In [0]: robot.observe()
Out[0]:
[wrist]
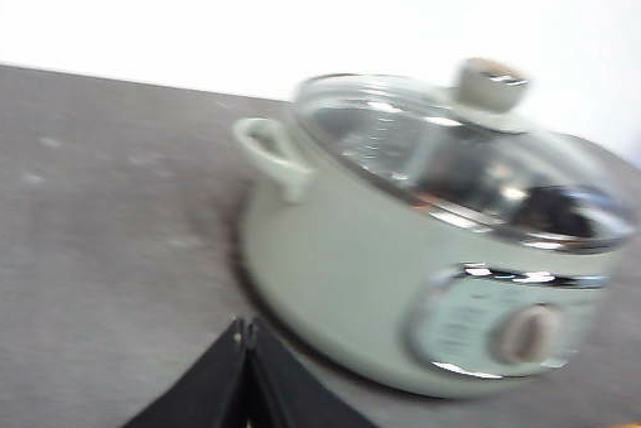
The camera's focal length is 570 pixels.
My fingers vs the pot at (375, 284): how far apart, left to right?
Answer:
In the left-right direction, the pot at (375, 284) is displaced from the claw by 7.5cm to the right.
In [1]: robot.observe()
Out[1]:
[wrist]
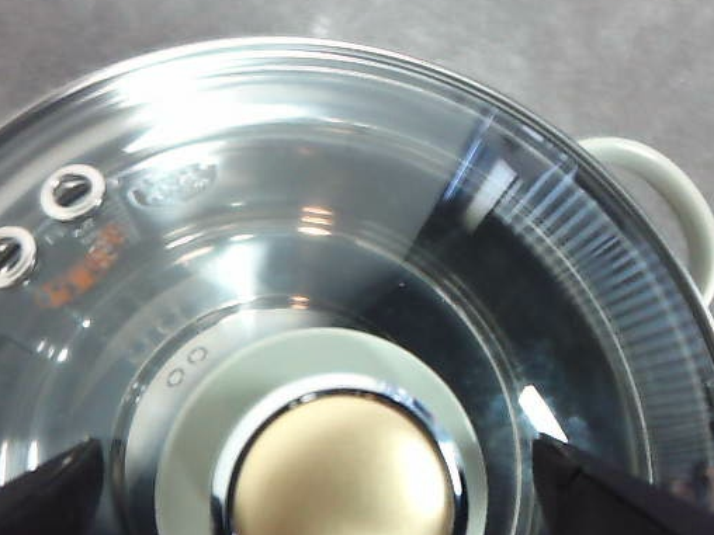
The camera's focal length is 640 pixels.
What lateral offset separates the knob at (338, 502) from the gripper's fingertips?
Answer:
Laterally, the knob at (338, 502) lies away from the gripper tips by 0.3cm to the right.
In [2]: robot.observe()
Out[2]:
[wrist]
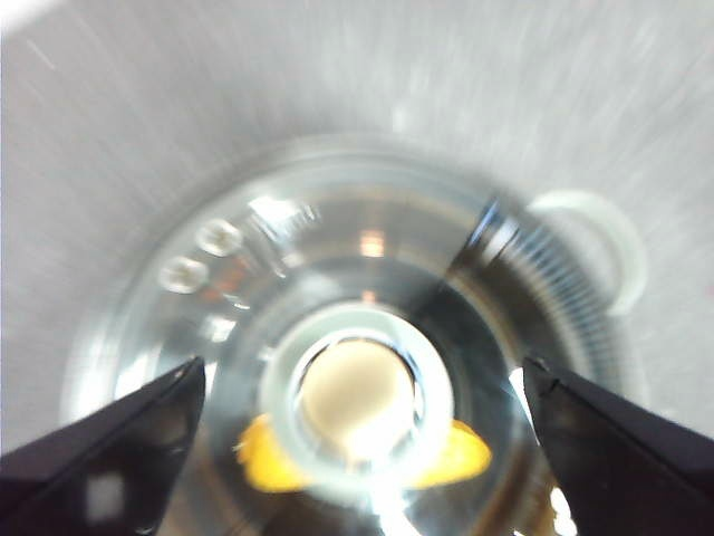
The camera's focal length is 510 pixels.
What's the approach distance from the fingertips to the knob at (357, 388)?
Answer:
The axial distance from the jaws to the knob at (357, 388) is 2.9cm.
